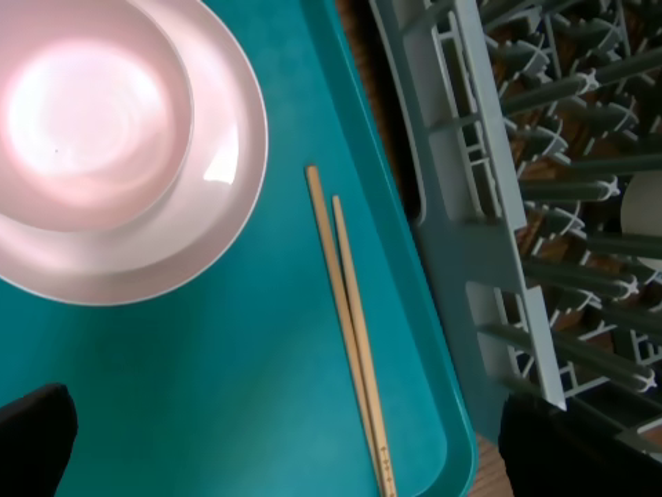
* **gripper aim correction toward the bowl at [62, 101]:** 12.7 cm to the left / 3.7 cm up
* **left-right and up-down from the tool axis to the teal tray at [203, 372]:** 5.5 cm to the left / 12.4 cm down
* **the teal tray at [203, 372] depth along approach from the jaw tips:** 15.2 cm
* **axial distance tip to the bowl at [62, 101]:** 19.1 cm
